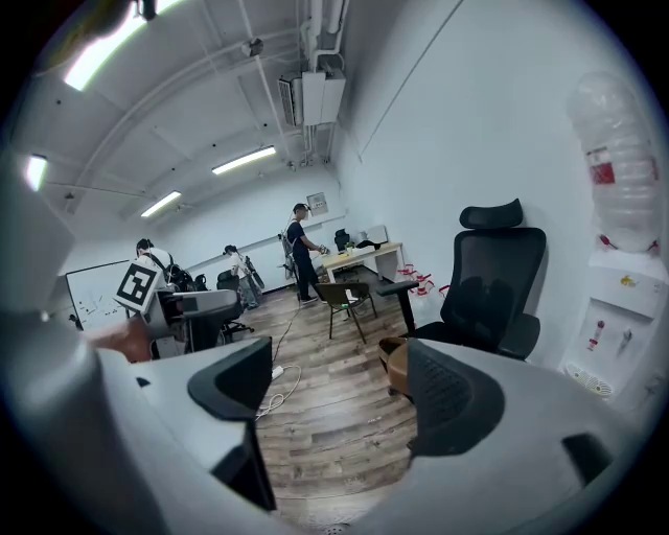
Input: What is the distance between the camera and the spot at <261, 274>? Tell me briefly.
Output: Approximately 3.98 m.
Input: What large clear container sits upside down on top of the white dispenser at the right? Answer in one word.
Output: Bottle
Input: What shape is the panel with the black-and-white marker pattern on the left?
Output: The marker panel is square.
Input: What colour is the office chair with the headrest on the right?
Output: Black
